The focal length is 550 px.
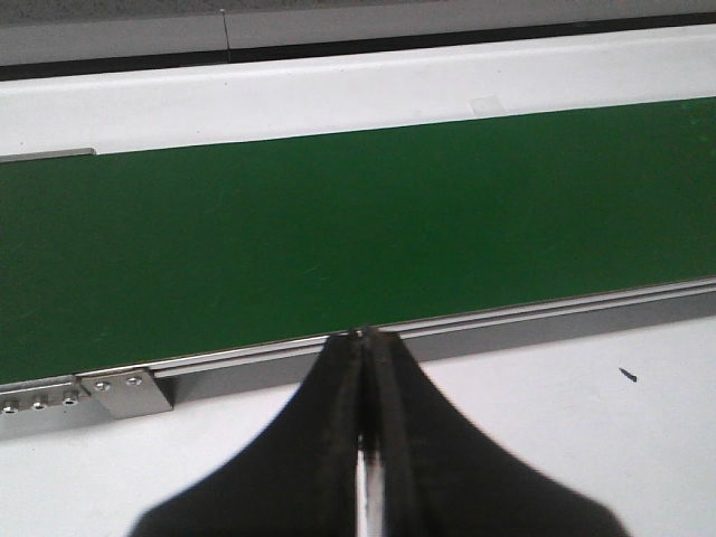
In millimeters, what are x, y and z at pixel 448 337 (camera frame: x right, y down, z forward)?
(62, 65, 382)

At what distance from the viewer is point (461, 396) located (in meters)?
0.360

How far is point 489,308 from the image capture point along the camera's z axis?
0.317m

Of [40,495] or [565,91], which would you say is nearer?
[40,495]

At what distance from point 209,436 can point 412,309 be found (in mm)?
146

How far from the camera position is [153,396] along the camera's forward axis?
315 millimetres

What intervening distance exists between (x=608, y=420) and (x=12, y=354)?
1.151 ft

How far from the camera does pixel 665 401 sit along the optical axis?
0.367m

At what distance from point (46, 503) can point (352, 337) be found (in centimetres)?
28.9

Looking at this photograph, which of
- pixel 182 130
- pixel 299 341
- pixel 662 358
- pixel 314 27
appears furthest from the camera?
pixel 314 27

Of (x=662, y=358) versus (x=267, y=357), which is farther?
(x=662, y=358)

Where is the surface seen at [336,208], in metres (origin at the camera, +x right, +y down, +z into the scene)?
(-0.015, -0.022, 0.349)

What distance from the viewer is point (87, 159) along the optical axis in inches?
14.01

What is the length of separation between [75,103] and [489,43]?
15.58 inches

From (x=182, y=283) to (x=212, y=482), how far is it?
26.1 cm

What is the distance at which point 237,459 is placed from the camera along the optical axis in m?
0.071

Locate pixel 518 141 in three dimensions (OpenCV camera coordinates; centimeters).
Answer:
(11.4, -7.3, 39.2)

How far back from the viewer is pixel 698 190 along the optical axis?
0.375m

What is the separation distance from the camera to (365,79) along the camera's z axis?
20.36 inches

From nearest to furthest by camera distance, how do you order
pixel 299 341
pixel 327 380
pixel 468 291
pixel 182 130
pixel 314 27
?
pixel 327 380
pixel 299 341
pixel 468 291
pixel 182 130
pixel 314 27

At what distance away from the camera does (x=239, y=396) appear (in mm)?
349

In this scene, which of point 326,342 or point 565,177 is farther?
point 565,177

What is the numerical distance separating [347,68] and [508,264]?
0.920 ft
